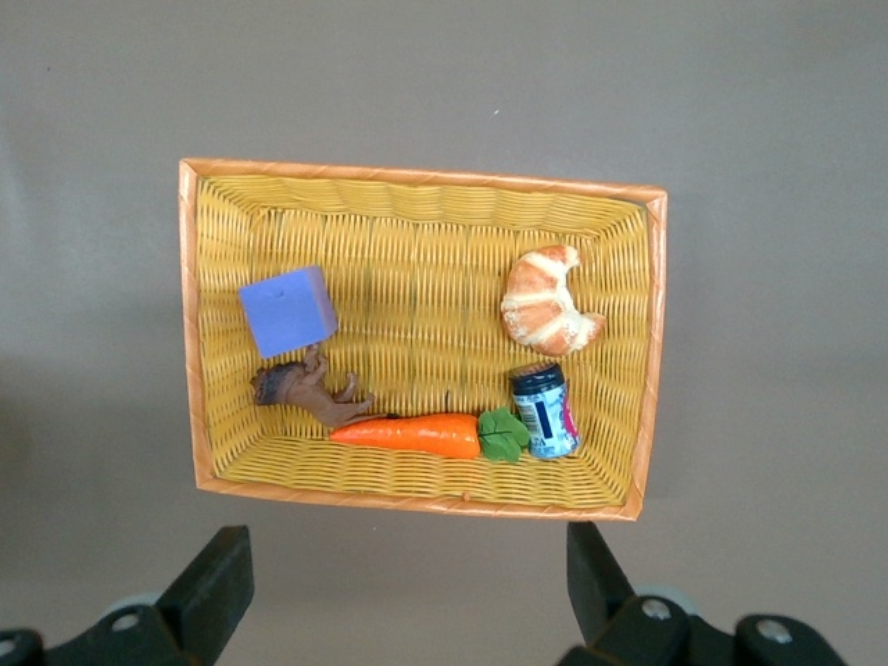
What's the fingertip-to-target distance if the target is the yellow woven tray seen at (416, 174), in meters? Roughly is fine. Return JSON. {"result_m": 0.32}
